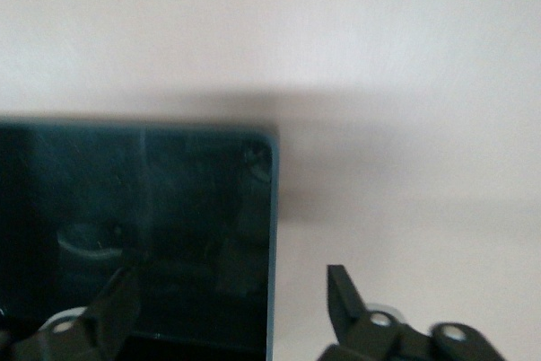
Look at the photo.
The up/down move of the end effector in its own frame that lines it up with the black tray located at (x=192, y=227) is 3.4 cm down.
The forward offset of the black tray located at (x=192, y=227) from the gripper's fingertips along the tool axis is 15.7 cm.
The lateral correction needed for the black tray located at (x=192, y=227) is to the left.
